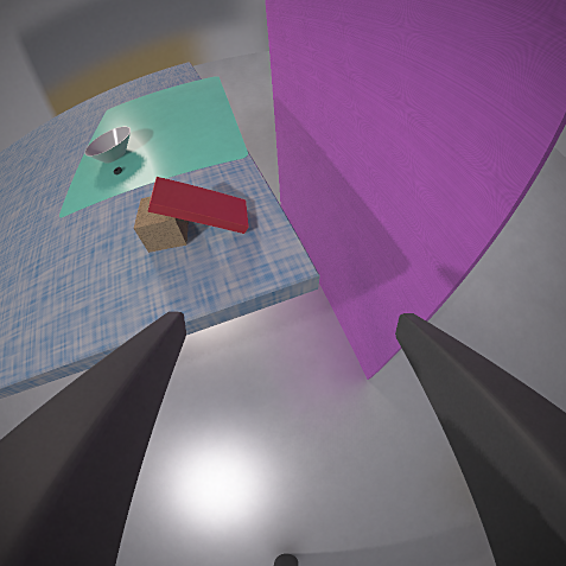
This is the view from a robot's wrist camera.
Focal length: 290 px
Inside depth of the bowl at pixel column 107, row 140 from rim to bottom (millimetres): 32
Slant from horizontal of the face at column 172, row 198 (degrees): 33
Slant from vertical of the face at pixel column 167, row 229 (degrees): 0
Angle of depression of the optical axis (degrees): 58
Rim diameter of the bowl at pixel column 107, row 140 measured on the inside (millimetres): 90
